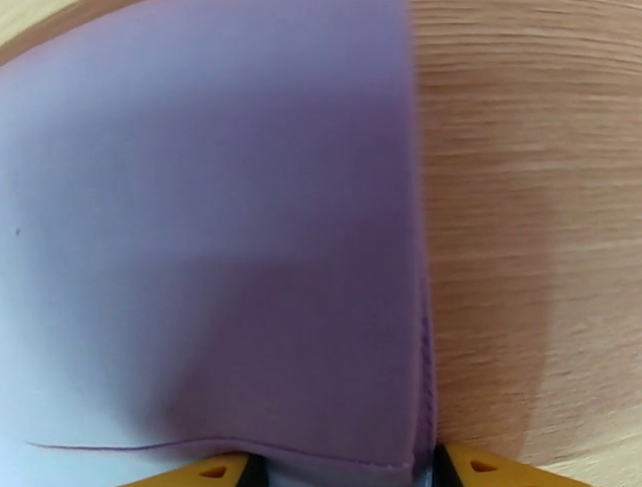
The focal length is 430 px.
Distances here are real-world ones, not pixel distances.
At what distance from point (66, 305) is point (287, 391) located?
52 millimetres

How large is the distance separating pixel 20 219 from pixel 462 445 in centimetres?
11.1

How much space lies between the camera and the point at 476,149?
65 mm

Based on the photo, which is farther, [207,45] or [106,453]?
[106,453]

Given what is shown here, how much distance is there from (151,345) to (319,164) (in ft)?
0.161

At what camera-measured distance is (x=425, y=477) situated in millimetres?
81

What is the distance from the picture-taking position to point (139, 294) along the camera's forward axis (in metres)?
0.077

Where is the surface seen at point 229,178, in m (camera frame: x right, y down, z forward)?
(-0.015, -0.011, 0.068)

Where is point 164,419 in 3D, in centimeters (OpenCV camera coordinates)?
(-3.5, 3.9, 8.5)

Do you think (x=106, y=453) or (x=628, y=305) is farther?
(x=106, y=453)

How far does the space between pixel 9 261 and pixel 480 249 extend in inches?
4.08

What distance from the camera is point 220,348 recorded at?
3.03 inches

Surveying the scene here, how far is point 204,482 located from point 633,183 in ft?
0.325

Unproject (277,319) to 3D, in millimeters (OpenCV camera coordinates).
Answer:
(-8, 13, 74)

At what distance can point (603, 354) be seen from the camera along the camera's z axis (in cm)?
7.3

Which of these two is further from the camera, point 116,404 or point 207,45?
point 116,404

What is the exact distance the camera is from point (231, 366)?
3.06 inches

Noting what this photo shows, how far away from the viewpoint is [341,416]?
0.077 metres

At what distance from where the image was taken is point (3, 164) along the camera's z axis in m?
0.074

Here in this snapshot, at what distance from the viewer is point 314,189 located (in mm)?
67

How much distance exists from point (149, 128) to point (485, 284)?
0.212 feet
